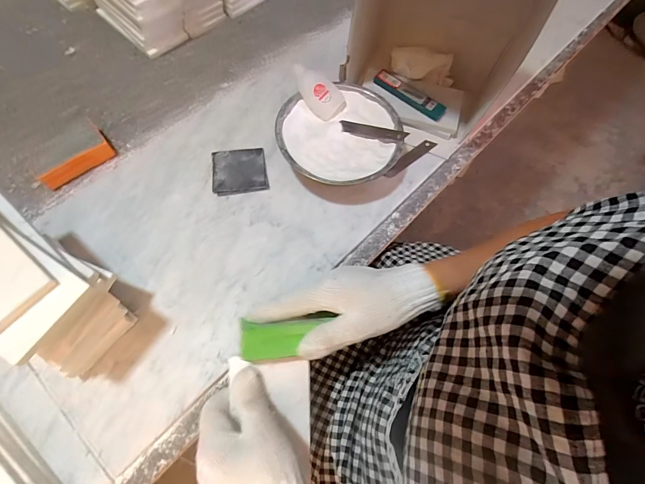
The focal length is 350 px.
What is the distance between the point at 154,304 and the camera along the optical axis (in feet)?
1.32

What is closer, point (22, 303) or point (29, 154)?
point (22, 303)

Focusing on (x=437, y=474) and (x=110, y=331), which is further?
(x=110, y=331)

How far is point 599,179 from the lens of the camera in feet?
4.97

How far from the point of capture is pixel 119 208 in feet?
1.49

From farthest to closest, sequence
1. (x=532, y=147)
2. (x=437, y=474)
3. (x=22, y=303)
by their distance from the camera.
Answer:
(x=532, y=147) → (x=22, y=303) → (x=437, y=474)

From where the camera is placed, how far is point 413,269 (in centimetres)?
32.6

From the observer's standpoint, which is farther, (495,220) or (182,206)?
(495,220)

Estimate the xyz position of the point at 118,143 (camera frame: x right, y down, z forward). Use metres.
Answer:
(-0.294, -0.142, 0.498)

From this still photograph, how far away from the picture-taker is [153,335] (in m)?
0.39

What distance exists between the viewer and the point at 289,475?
10.65 inches

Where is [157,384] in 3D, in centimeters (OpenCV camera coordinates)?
(-17.7, 15.3, 37.1)

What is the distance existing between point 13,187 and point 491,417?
604 millimetres

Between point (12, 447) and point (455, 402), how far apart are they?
1.312 ft

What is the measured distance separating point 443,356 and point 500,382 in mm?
52

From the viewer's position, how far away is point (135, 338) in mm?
387

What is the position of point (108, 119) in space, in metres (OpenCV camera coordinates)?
(-0.321, -0.184, 0.519)

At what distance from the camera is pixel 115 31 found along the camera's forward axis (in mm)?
588

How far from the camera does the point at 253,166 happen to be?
48.1cm

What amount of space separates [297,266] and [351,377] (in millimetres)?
149

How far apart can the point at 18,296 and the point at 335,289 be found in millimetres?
256

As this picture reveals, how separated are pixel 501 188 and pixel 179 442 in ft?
4.74

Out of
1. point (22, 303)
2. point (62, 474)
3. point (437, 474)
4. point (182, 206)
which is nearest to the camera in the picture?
point (437, 474)
